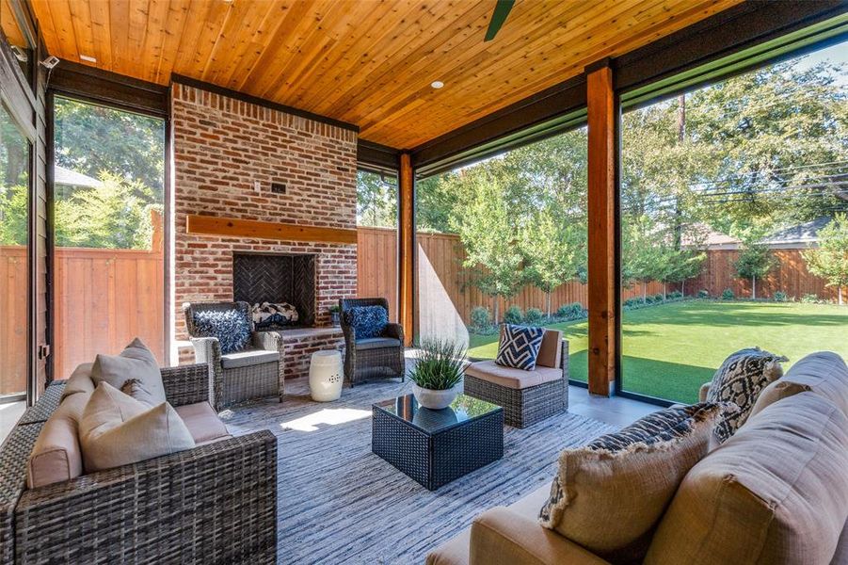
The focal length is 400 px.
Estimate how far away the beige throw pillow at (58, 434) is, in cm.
117.9
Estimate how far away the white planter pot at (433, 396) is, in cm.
252.1
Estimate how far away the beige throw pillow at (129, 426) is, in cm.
129.6
